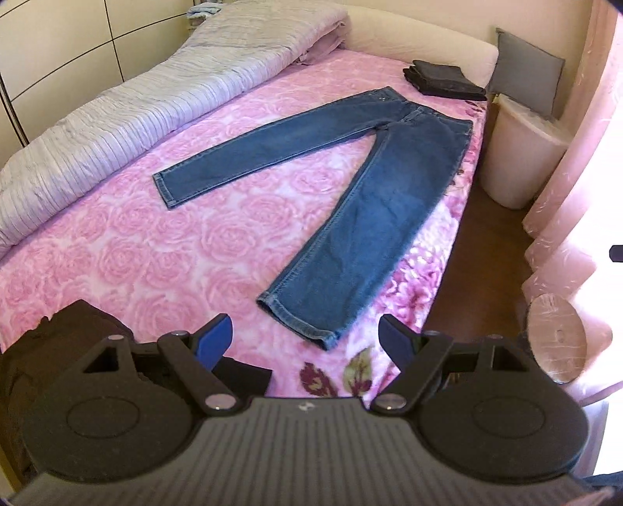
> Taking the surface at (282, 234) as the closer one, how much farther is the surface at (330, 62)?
599 millimeters
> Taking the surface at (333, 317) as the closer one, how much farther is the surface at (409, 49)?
683 millimeters
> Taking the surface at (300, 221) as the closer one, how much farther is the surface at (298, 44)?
432 millimeters
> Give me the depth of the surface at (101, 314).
409 millimeters
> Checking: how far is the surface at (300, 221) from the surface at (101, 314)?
426 millimeters
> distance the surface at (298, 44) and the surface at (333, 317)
1172 millimeters
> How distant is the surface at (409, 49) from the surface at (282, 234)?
1284 millimeters
